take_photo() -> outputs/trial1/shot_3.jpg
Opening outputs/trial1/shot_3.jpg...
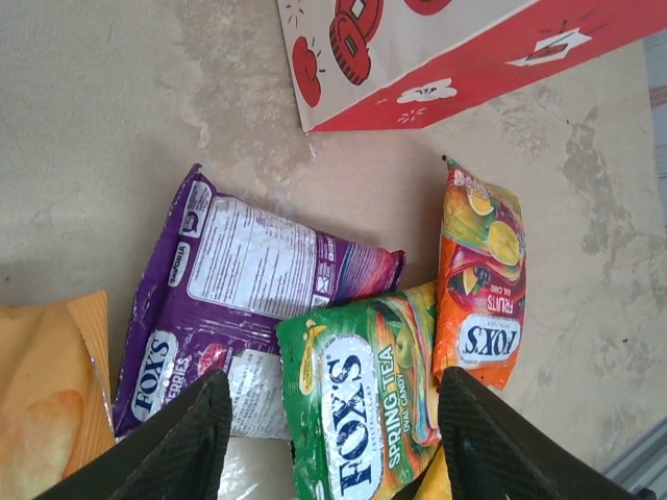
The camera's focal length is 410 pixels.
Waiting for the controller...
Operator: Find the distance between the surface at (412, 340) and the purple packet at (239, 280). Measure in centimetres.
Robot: Roughly 11.2 cm.
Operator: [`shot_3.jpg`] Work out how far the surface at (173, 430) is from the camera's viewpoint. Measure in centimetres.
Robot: It's roughly 6.7 cm from the lens.
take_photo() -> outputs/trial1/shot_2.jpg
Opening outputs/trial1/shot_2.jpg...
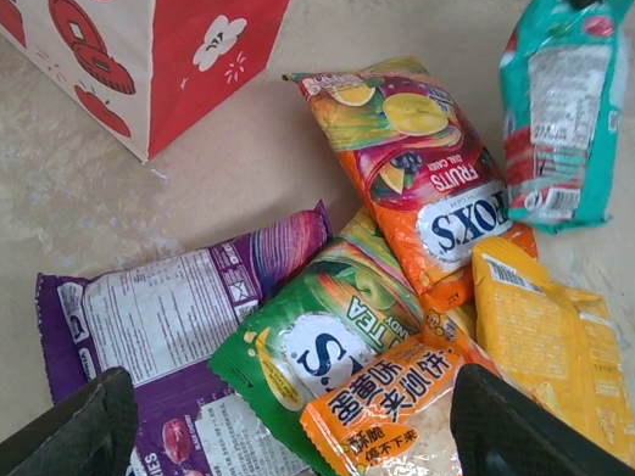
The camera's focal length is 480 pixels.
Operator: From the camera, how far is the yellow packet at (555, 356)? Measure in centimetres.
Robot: 26.0 cm or so.
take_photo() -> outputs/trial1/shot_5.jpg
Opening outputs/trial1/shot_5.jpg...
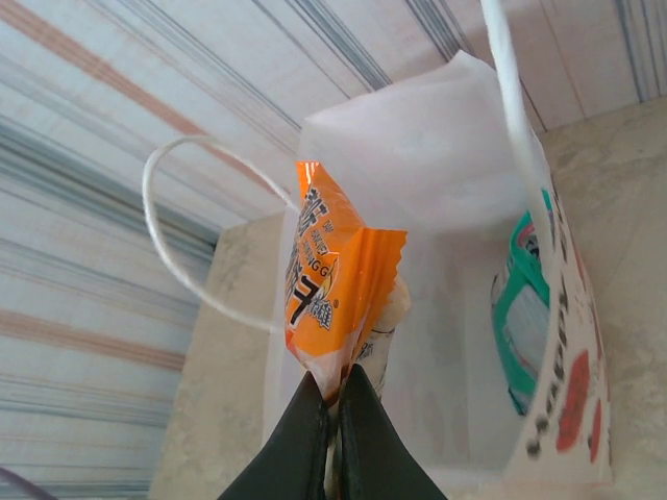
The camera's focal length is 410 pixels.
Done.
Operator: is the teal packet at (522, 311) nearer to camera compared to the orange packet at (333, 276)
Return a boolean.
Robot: False
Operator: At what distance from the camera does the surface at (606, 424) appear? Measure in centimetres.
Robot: Roughly 27.0 cm.
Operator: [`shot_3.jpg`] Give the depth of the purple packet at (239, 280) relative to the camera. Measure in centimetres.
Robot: About 20.3 cm.
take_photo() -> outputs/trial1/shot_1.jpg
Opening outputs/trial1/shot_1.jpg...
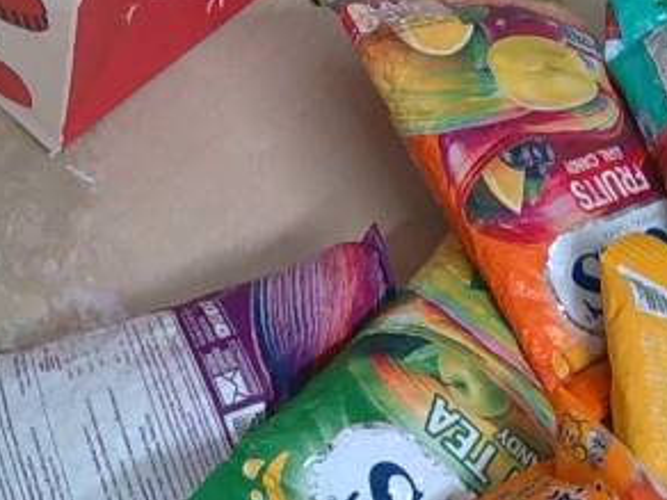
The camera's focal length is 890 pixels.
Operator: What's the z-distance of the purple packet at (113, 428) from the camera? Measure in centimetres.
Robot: About 22.3 cm.
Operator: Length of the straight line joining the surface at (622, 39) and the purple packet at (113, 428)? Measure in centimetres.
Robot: Roughly 23.3 cm in a straight line.
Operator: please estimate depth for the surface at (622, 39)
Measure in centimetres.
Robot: Its depth is about 33.3 cm.
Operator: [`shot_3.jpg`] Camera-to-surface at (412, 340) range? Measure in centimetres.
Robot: It's roughly 24.8 cm from the lens.
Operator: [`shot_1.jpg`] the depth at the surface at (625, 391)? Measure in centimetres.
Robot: It's about 25.3 cm away.
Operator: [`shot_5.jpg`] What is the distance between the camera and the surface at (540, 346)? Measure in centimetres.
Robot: I'd estimate 28.6 cm.
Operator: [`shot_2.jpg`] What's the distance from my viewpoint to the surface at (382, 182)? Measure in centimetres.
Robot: 26.0 cm from the camera.
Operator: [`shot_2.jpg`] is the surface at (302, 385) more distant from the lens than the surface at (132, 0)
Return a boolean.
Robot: True
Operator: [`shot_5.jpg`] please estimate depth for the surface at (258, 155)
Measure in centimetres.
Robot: I'd estimate 59.3 cm.
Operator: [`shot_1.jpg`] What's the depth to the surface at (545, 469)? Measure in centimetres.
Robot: It's roughly 23.1 cm from the lens.
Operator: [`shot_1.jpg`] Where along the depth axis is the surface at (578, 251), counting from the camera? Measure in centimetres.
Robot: 27.9 cm.
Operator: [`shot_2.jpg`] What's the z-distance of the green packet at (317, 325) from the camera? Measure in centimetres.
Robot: Around 21.7 cm.
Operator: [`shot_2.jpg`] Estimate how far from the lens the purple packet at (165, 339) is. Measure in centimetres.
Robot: Estimated at 20.9 cm.
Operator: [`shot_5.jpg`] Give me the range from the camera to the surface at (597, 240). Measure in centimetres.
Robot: That's 38.0 cm.
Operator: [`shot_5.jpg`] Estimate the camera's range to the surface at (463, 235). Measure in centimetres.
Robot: I'd estimate 41.7 cm.
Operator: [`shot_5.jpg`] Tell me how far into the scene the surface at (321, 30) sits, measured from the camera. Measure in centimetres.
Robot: I'd estimate 38.8 cm.
